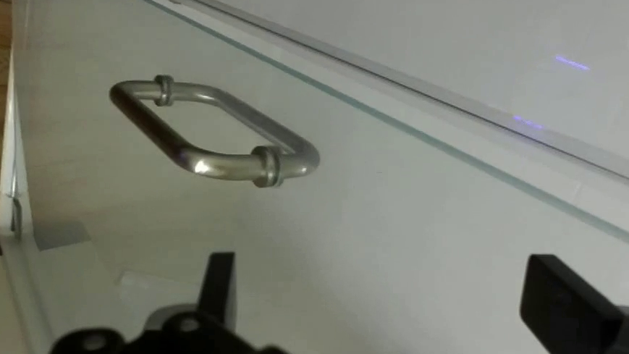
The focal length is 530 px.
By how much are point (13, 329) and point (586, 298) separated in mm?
1260

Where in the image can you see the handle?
(215, 127)

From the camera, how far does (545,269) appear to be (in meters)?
0.150

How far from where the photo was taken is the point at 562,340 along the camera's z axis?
14.1cm

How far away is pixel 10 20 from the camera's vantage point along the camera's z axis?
50.09 inches

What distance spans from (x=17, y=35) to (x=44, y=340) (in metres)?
0.738

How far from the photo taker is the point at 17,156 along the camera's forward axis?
4.548ft

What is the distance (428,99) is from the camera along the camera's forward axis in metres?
0.396

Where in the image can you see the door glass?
[356, 200]

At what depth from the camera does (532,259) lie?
15.8 cm

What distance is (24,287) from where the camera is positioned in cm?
123.1

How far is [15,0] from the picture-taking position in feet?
4.127

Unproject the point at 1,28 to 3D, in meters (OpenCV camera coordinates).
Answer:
(-0.755, -0.358, 1.268)

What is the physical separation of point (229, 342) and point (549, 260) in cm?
9.6

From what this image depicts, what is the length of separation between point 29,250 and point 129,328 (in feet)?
2.023

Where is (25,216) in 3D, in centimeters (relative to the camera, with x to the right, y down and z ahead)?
(-75.6, 10.2, 134.7)
